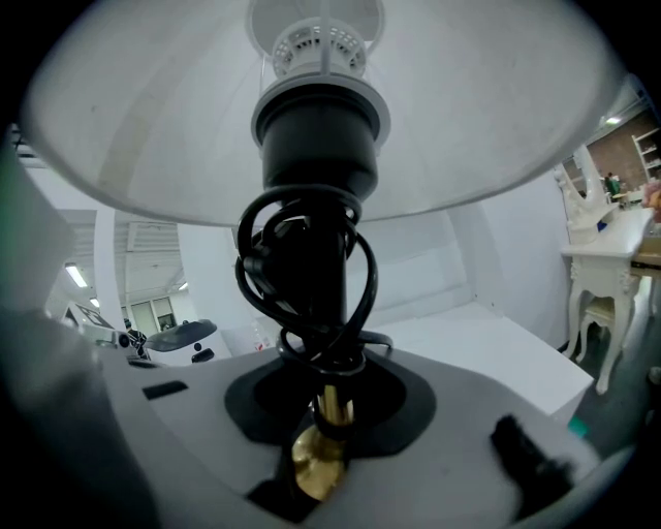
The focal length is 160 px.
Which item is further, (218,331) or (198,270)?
(198,270)

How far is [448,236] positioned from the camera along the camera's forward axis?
616mm

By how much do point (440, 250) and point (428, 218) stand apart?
0.158 m

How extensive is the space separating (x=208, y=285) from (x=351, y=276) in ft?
4.284

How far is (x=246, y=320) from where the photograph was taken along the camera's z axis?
103.8 cm

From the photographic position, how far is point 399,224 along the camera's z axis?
26.99 inches

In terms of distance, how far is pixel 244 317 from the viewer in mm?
1042

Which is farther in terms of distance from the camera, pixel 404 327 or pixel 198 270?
pixel 198 270

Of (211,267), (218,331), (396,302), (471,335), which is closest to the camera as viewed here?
(471,335)

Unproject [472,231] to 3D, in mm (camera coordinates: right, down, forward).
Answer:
(523, -119, 463)

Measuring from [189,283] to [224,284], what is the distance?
754mm

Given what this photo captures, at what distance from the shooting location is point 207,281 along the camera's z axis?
119.8 centimetres

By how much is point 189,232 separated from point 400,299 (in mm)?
1983

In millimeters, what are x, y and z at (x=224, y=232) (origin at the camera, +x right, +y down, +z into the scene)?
(-839, -239, 1063)

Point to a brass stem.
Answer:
[326,408]

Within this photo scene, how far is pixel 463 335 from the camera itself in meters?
0.397

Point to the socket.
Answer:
(320, 444)

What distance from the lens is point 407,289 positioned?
68.9 cm

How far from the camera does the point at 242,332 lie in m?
1.065
